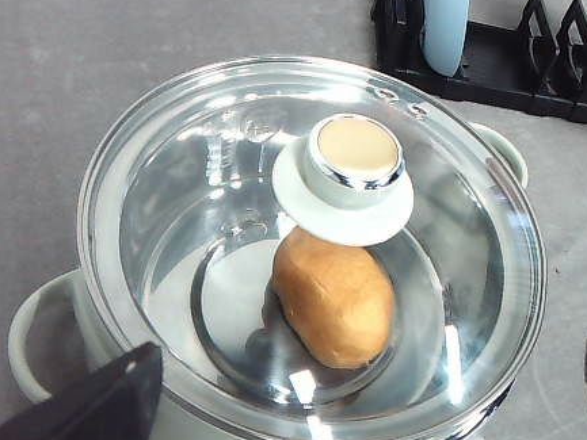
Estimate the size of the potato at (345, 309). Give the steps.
Actual span ≈ 8.7 cm
Opposite edges: (290, 233), (377, 354)
Span in the image = √((377 − 290)² + (354 − 233)²) = 149 px
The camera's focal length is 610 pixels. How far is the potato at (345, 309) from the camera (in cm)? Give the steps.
Distance from the camera = focal length × actual span ÷ span in the image = 610 × 8.7 ÷ 149 = 35.6 cm
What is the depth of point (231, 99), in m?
0.37
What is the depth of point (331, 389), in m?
0.38
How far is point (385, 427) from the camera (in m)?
0.28
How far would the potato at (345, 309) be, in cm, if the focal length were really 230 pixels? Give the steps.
Distance from the camera = focal length × actual span ÷ span in the image = 230 × 8.7 ÷ 149 = 13.4 cm
